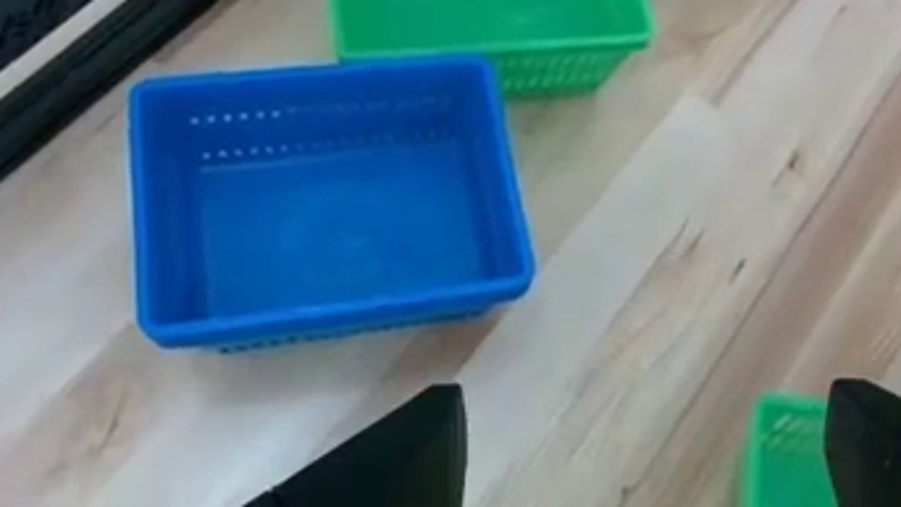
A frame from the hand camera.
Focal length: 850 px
### Looking at this frame, how far are the fingertips from the blue basket at pixel (x=329, y=198)?
about 335 mm

